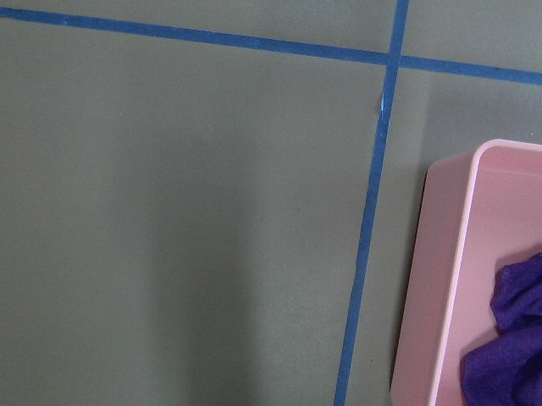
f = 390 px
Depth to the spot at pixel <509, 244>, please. 34.1cm
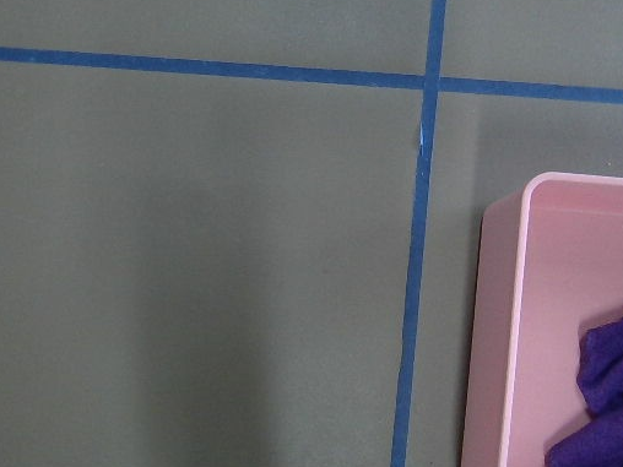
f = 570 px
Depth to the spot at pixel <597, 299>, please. 39.9cm
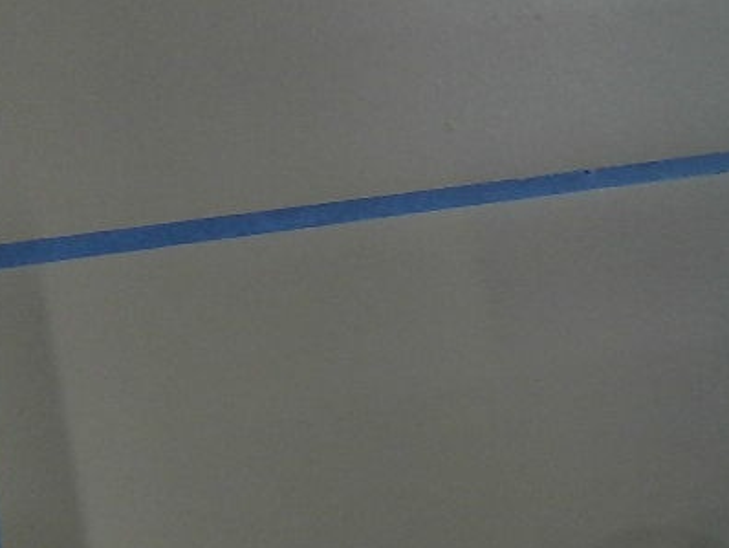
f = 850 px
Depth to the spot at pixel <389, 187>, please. 36.6cm
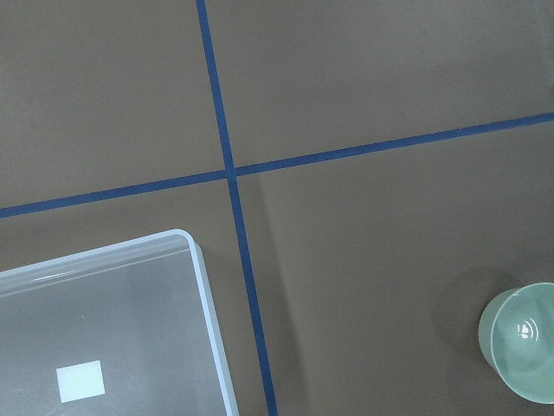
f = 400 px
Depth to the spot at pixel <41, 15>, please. 44.6cm
